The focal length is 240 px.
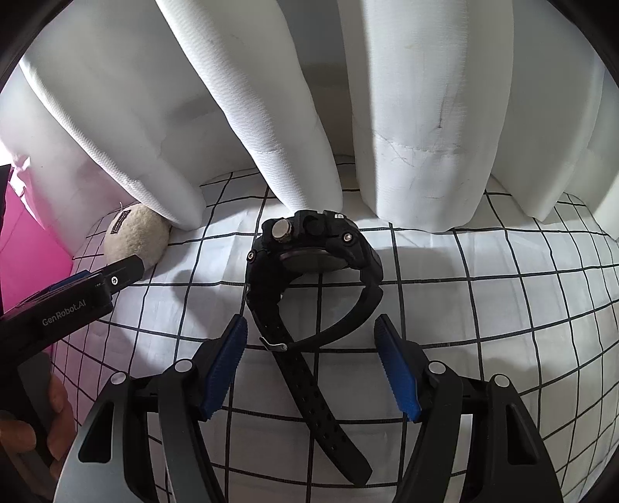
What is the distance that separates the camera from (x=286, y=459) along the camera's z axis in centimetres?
9.4

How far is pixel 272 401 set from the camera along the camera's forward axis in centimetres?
11.2

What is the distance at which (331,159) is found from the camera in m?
0.133

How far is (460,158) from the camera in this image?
3.53 inches

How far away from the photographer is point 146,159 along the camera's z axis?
0.125m

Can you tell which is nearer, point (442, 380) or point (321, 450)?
point (442, 380)

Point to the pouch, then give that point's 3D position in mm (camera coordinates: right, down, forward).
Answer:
(135,235), at (-136, -22, 148)

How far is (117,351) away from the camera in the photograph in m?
0.139

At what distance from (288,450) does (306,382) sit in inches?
1.67

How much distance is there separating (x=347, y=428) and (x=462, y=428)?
64mm

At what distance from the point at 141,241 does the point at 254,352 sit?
123mm

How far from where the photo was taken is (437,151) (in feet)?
0.294

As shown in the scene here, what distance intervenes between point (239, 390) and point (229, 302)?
55mm

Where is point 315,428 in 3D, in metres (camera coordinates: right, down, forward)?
(0.002, 0.076, 0.092)

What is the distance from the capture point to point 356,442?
94 mm

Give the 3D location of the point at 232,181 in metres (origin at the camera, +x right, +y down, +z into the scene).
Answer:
(-0.075, -0.080, 0.211)

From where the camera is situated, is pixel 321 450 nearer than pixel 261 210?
Yes

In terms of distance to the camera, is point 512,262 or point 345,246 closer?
point 345,246
